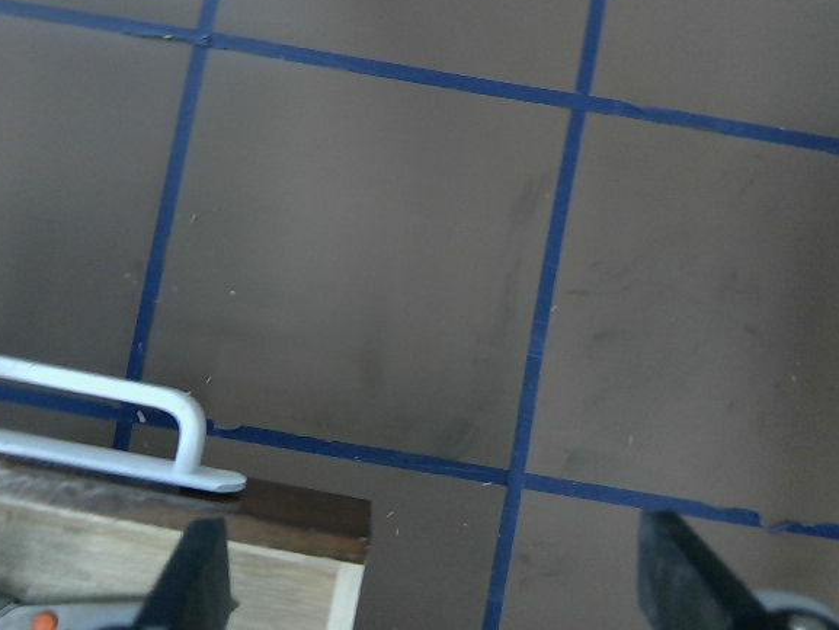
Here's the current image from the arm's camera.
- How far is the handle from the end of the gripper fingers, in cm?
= 14
